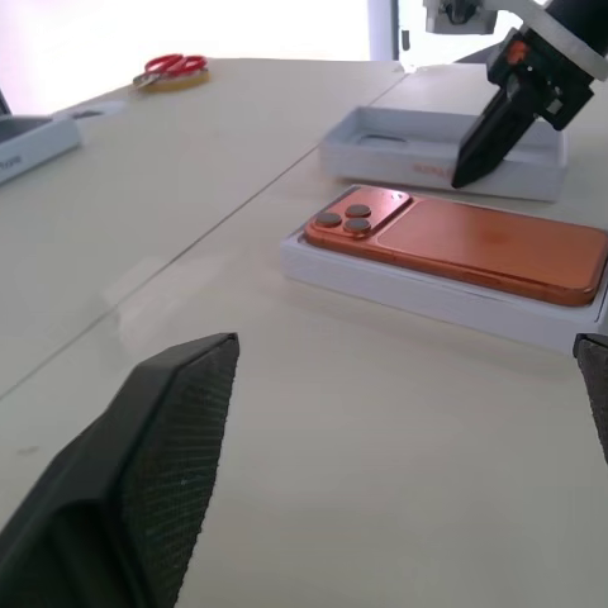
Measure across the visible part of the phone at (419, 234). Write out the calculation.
Real size ≈ 15.5 cm
Opposite edges: (316, 214), (602, 271)
Size in the image = √((602 − 316)² + (271 − 214)²) = 292 px
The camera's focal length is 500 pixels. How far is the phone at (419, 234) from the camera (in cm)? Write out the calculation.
Depth = focal length × real size ÷ size in the image = 500 × 15.5 ÷ 292 = 26.5 cm
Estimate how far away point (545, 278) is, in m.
0.232
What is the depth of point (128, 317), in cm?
27.9
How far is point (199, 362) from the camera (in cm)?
8.2
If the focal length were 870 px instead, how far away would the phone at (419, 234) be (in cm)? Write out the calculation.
Depth = focal length × real size ÷ size in the image = 870 × 15.5 ÷ 292 = 46.2 cm
